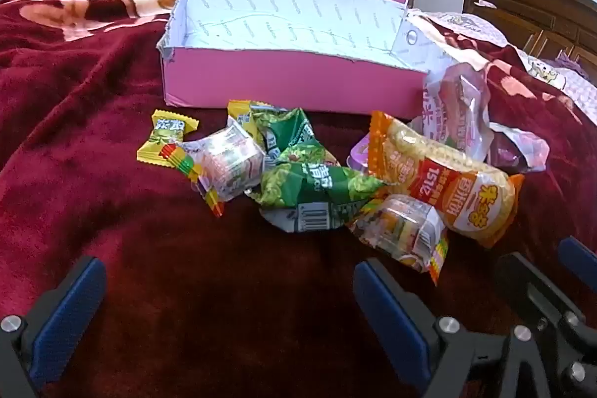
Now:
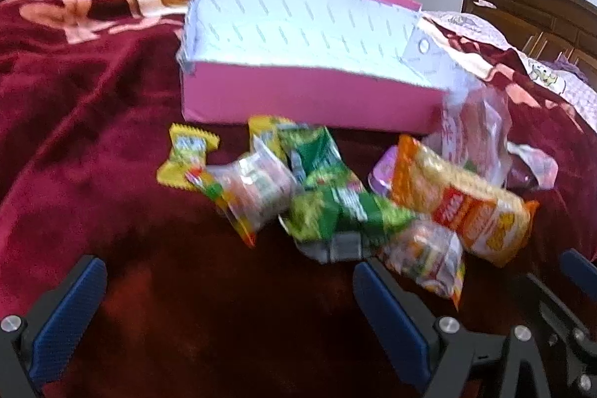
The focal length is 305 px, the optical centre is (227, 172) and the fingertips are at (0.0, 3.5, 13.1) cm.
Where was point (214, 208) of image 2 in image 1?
[187, 182]
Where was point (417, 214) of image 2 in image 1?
[392, 188]
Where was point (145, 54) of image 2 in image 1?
[135, 49]
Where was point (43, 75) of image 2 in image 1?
[39, 67]
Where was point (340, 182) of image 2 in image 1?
[314, 158]
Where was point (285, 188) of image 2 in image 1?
[253, 160]
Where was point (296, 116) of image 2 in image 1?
[276, 102]
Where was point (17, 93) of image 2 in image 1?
[14, 83]
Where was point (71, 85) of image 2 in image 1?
[64, 78]
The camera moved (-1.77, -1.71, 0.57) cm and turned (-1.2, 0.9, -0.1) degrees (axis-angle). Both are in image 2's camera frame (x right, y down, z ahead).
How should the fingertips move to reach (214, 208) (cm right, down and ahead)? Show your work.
Match in image 1: (187, 182)
Lens distortion: small
Without the rotation = (187, 182) rotated by (1.2, -0.9, 0.1) degrees = (182, 176)
Disparity in x = 182 - 214 = -32 px
Pixels from centre = 182 - 227 = -45 px
Depth = (focal length × move right - pixels from centre × move ahead) / disparity = (305 × (-1.77) - (-45) × 0.57) / (-32) = (-539.85 - (-25.65)) / (-32) = -514.2 / (-32) = 16.1 cm
Right of the camera = (x - centre x) × depth / focal length = (214 - 227) × 16.1 / 305 = -0.7 cm
Down from the camera = (y - centre y) × depth / focal length = (208 - 172) × 16.1 / 305 = 1.9 cm
From the fingertips = (right, down, depth) - fingertips = (-0.7, 1.9, 16.1) - (0.0, 3.5, 13.1) = (-0.7, -1.6, 3.0) cm
Between the fingers? no
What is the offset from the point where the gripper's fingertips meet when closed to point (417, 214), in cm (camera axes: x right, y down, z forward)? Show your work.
Match in image 1: (392, 188)
Lens distortion: too large to triangulate
Depth ≈ 15.0 cm
Right of the camera ≈ 11.0 cm
Down from the camera ≈ 2.4 cm
From the fingertips = (right, down, depth) - fingertips = (11.0, 2.4, 15.0) - (0.0, 3.5, 13.1) = (11.0, -1.1, 1.9) cm
Between the fingers? no
